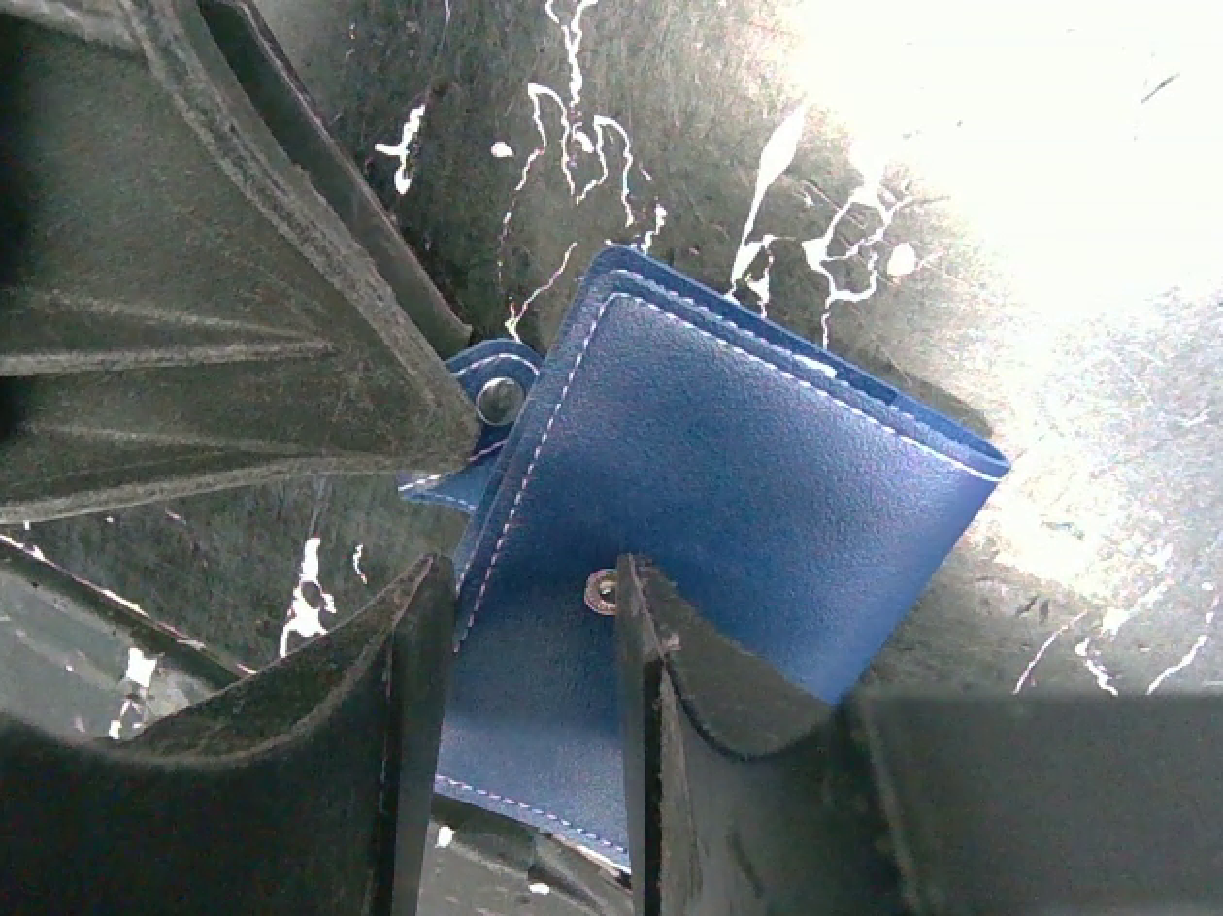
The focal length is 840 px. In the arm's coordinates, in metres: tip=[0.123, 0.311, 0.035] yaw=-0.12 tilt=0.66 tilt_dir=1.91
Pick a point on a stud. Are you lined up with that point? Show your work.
Stud: at (600, 588)
Where the gripper would land if lowered vertically: (536, 568)
Offset right in the image ≈ 0.012 m
Offset up in the image ≈ -0.004 m
Image right, in the arm's axes = (cos(yaw), sin(yaw)) = (cos(-0.12), sin(-0.12)) = (0.993, -0.120)
Image up, in the arm's axes = (-sin(yaw), cos(yaw)) = (0.120, 0.993)
Move = offset right * image right + offset up * image up = 0.012 * (0.993, -0.120) + (-0.004) * (0.120, 0.993) = (0.011, -0.005) m
Target = tip + move = (0.123, 0.311) + (0.011, -0.005) = (0.134, 0.306) m
Distance to move = sqrt(0.011^2 + (-0.005)^2) = 0.012 m
Lined up (within 0.02 m)? 0.012 < 0.02, so yes
